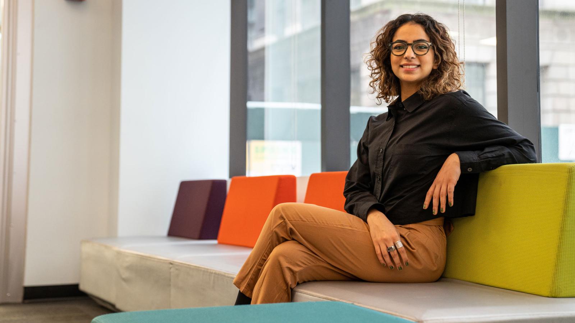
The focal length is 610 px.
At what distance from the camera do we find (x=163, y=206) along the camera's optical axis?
178 inches

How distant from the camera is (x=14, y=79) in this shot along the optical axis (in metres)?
4.34

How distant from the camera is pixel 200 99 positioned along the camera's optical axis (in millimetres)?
4641

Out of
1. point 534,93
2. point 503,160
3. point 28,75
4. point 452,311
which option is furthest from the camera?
point 28,75

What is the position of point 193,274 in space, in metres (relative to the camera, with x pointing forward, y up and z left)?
(2.66, -0.49, 0.41)

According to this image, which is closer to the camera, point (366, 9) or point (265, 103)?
point (366, 9)

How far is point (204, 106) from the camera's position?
4645mm

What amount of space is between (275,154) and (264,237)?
103 inches

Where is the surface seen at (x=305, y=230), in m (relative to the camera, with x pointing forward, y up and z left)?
(1.88, -0.21, -0.06)

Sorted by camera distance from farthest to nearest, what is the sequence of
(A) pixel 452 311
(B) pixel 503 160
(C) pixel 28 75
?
1. (C) pixel 28 75
2. (B) pixel 503 160
3. (A) pixel 452 311

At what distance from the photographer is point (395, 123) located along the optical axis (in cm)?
208

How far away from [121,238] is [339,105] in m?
1.75

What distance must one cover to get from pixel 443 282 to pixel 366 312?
0.97 m

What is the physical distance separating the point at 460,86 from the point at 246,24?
3.00 metres

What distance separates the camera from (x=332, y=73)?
3.71m

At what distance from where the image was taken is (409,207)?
193 cm

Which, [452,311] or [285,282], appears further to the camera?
[285,282]

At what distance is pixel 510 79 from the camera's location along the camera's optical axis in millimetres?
2498

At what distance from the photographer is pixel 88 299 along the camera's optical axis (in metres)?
4.42

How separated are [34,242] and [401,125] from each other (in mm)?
3252

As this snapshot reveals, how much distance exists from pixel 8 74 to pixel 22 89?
14cm

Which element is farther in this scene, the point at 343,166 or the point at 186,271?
the point at 343,166

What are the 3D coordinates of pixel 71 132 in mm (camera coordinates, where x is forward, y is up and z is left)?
(4477, 213, 1589)
